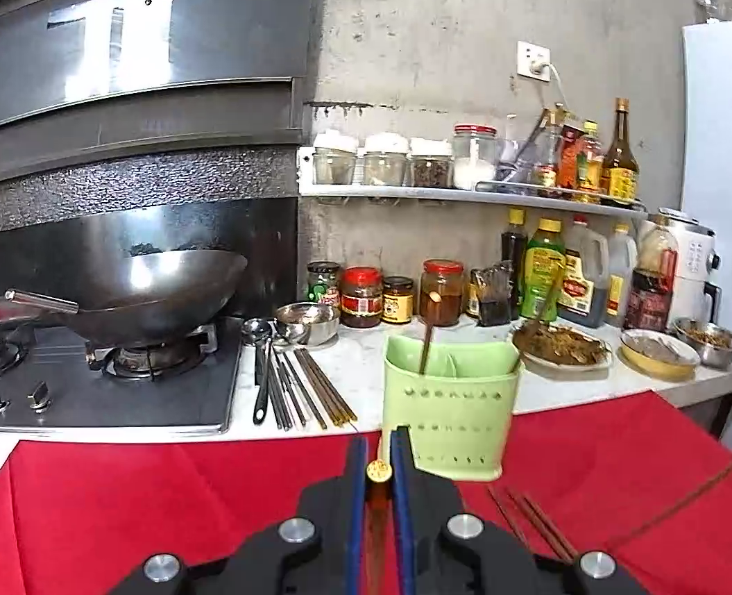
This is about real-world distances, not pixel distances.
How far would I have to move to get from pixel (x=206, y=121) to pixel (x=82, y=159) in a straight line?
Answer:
26.4cm.
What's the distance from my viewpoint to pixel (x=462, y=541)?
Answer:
6.8cm.
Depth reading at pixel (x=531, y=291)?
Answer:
95.0cm.
